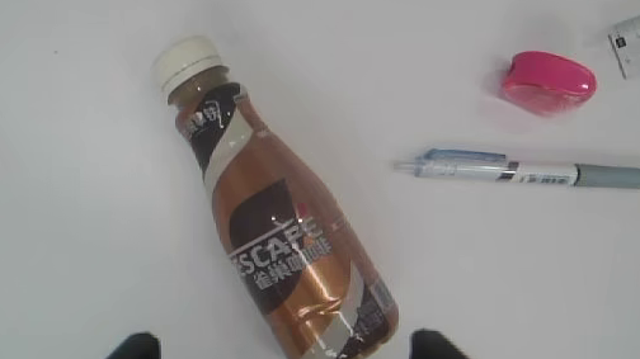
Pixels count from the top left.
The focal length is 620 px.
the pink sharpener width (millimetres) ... 38
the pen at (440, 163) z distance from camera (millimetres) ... 323
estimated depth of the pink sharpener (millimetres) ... 306
